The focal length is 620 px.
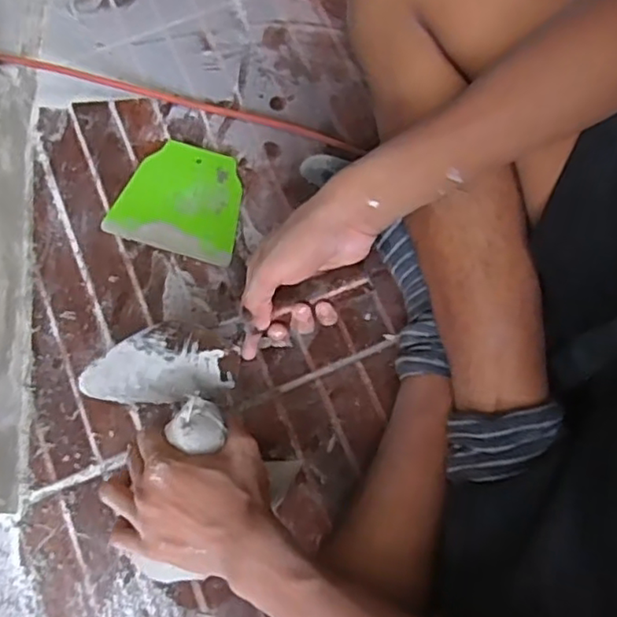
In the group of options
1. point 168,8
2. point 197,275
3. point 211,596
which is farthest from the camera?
point 168,8

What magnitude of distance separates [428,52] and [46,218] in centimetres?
39.5

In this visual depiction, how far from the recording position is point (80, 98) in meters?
0.654

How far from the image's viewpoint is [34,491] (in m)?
0.559

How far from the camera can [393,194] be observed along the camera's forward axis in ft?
1.447

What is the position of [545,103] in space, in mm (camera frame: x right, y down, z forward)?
(151, -130, 388)

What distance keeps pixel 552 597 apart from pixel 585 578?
25 mm

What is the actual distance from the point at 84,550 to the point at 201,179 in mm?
349

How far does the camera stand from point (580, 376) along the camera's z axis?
46.9 cm

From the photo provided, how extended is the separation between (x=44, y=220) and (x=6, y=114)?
0.102 metres

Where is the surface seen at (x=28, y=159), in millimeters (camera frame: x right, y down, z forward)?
(-275, -148, 637)

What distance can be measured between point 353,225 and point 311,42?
303 mm

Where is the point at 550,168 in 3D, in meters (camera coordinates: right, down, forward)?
(0.178, -0.103, 0.449)

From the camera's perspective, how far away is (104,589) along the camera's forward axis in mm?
535

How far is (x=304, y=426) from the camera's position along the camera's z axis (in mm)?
554

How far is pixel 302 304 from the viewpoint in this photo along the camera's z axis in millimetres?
482

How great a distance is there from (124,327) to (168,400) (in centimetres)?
9.3

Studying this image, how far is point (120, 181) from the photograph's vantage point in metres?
0.626

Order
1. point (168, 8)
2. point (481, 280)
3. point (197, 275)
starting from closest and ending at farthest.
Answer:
point (481, 280)
point (197, 275)
point (168, 8)

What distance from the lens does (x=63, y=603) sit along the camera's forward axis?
21.08 inches

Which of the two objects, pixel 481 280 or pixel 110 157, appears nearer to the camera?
pixel 481 280

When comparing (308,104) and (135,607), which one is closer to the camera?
(135,607)
